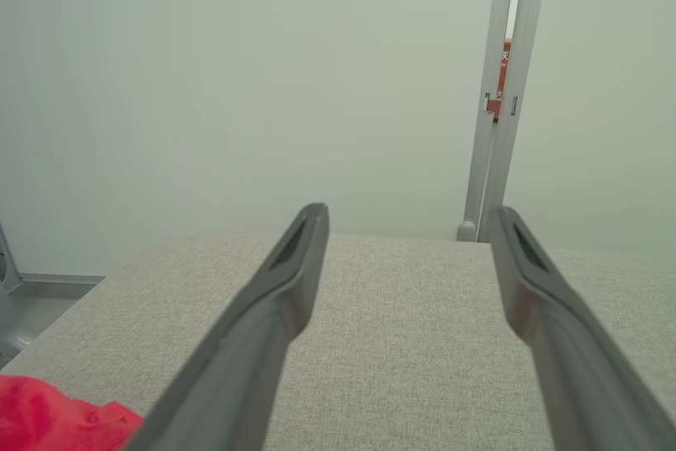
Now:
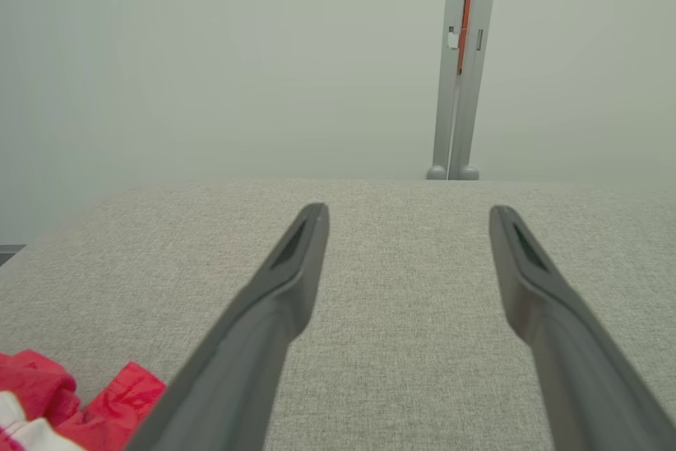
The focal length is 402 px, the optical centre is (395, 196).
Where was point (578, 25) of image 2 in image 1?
[610, 94]
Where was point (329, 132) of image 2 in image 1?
[366, 184]
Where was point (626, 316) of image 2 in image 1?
[658, 400]
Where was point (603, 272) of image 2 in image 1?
[636, 353]
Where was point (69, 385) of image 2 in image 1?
hidden
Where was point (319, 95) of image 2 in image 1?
[359, 150]
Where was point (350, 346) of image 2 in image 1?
[396, 414]
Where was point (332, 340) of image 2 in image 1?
[379, 407]
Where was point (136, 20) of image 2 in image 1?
[199, 77]
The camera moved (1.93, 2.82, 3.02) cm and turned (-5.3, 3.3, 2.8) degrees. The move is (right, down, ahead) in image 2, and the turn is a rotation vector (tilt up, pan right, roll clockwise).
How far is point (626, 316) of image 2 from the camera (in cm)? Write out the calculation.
Match in image 1: (658, 400)
Lens distortion: too large to triangulate
Estimated depth ~ 28.0 cm
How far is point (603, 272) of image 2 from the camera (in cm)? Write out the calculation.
Match in image 1: (636, 353)
Lens distortion: small
With the camera's turn undone = (636, 353) rotated by (5.3, -3.3, -2.8) degrees = (605, 297)
Parallax in y = 297 - 272 = 25 px
Pixels from centre = 297 - 196 = 101 px
Depth = (focal length * move down - pixels from centre * move ahead) / parallax = (402 * 2.82 - 101 * 3.02) / 25 = (1133.64 - 305.02) / 25 = 828.62 / 25 = 33.1 cm
